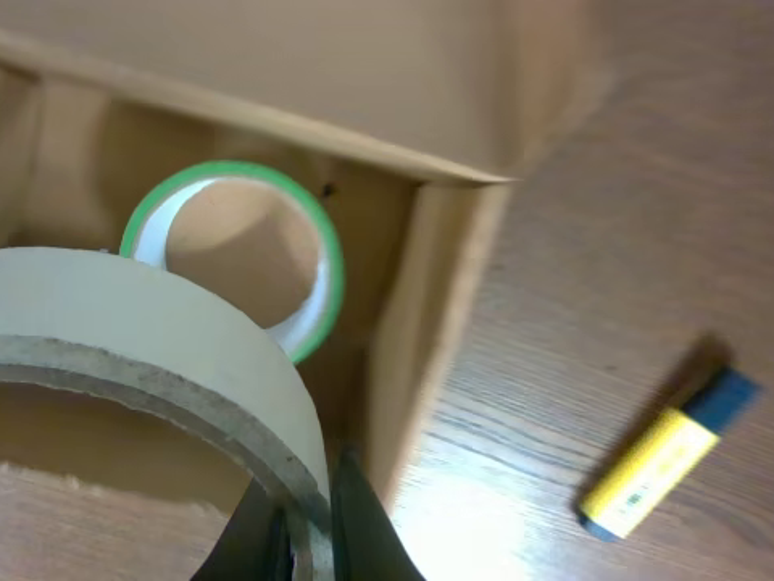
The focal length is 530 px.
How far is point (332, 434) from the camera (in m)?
0.28
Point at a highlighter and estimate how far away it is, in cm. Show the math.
Position in the image: (669, 449)
Edges: (590, 532), (740, 374)
Span in pixels = sqrt((740 - 590)^2 + (532 - 374)^2) = 218 px
Actual span ≈ 11.5 cm
Depth = focal length * actual span / span in pixels = 530 * 11.5 / 218 = 28.0 cm
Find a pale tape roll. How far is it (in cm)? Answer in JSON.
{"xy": [65, 320], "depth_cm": 6.5}
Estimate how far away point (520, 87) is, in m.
0.18
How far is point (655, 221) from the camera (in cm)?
26.6
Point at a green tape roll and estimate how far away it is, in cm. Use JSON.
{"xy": [302, 331], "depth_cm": 23.7}
